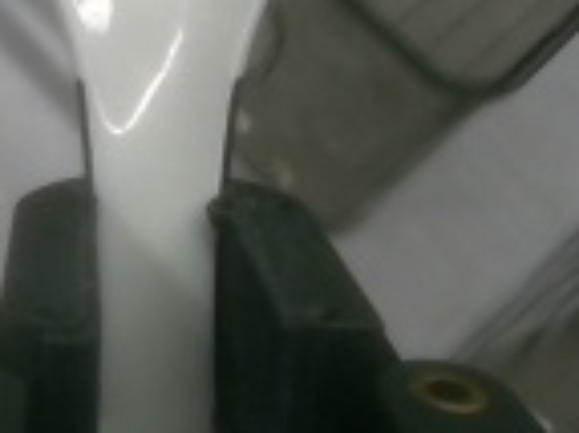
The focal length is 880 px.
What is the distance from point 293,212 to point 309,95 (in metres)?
0.08

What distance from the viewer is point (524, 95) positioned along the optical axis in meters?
0.24

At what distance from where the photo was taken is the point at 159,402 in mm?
88

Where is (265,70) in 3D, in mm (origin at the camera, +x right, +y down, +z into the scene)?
(-5, -29, 177)

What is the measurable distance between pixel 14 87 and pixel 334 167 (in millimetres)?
81

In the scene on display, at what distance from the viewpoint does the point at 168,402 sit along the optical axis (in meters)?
0.09

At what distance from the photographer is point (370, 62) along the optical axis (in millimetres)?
152

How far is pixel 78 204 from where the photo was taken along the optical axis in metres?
0.09

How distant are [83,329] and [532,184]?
0.596 feet

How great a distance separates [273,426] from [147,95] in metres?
0.03

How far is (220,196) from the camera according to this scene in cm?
9.0

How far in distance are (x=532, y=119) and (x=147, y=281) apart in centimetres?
17.3

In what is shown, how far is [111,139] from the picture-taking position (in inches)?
3.34

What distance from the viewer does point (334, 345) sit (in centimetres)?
7.4

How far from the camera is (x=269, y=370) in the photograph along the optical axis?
76 mm

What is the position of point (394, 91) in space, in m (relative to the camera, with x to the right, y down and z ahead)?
(0.016, -0.021, 0.153)

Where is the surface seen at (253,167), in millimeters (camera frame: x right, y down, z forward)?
(-9, -11, 212)

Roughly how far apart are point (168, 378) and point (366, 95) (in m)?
0.08
